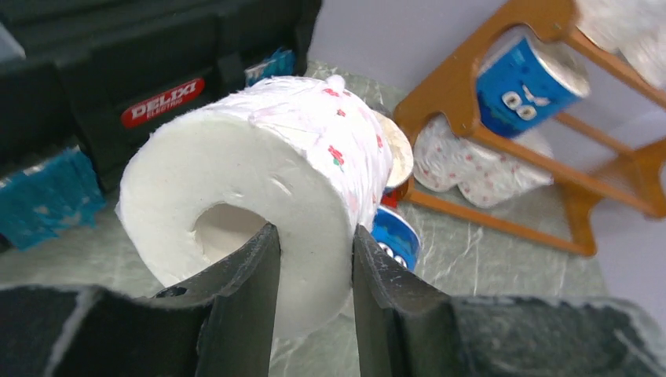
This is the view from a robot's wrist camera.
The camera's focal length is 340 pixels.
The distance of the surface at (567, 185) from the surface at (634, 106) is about 20 centimeters.
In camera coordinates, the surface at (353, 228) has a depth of 13 centimeters.
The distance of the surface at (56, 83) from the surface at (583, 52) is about 48 centimeters.
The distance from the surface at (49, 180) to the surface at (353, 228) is 22 centimeters.
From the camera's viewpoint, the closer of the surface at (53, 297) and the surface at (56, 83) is the surface at (53, 297).
